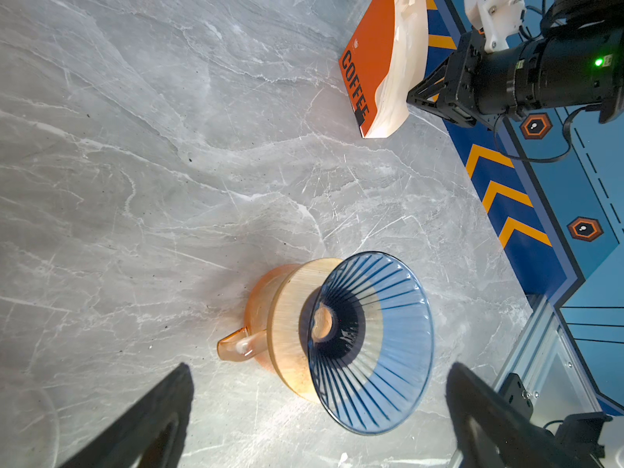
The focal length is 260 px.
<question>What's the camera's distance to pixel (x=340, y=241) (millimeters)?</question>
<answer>around 343 millimeters</answer>
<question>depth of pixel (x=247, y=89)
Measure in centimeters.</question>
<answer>around 32.7 centimeters</answer>
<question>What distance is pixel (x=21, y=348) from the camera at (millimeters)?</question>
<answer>around 200 millimeters</answer>
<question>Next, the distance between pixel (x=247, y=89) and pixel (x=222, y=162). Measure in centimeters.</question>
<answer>around 10.1 centimeters</answer>
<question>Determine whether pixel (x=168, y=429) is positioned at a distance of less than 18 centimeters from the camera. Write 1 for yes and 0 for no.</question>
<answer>1</answer>
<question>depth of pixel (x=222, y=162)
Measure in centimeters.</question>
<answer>around 29.4 centimeters</answer>
